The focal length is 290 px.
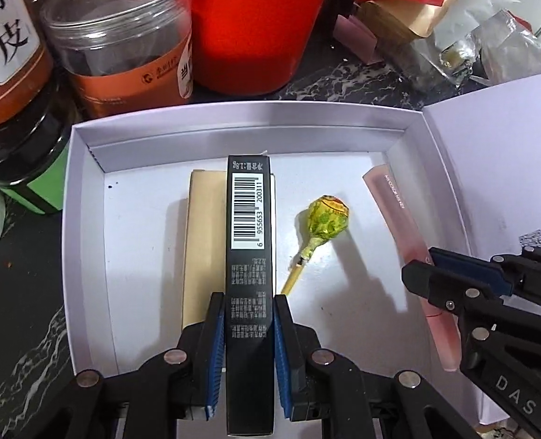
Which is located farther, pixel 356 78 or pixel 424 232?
pixel 356 78

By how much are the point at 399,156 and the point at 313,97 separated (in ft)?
0.282

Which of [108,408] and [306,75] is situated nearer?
[108,408]

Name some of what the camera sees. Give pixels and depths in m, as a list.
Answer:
- gold box (200, 238): 0.132 m
- open lavender box (238, 121): 0.153 m
- green wrapper (324, 220): 0.166 m
- barcode (250, 238): 0.106 m

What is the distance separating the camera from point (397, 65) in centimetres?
25.9

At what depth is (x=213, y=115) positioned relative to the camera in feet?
0.472

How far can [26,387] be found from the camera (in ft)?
0.380

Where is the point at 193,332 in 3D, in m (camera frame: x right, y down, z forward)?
(-0.026, 0.039, 0.092)

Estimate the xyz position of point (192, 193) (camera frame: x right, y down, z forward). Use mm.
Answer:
(-38, -13, 138)

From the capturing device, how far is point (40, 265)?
14.4 cm

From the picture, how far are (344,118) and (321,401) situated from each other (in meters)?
0.155

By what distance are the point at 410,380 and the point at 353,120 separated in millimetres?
152

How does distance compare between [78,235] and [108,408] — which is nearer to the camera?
[108,408]

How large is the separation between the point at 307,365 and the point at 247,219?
2.22 inches

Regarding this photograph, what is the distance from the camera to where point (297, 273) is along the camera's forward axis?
0.173m

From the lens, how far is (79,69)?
4.21 inches

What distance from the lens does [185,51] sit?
5.44 inches

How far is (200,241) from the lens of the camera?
0.432 feet
